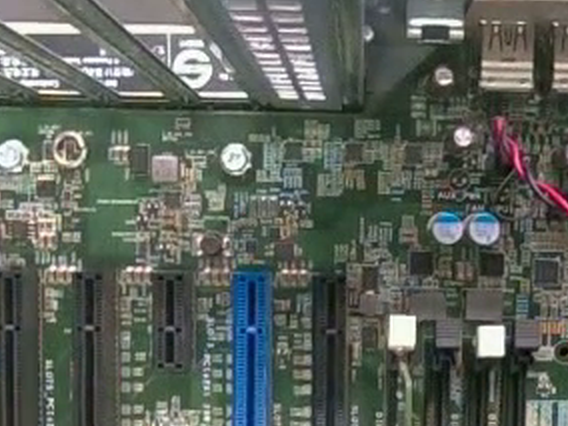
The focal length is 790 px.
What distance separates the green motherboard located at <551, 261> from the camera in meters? 0.203 m
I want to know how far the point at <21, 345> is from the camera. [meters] 0.212 m
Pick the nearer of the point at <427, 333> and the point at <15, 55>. the point at <15, 55>
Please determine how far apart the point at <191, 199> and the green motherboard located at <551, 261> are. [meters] 0.097 m
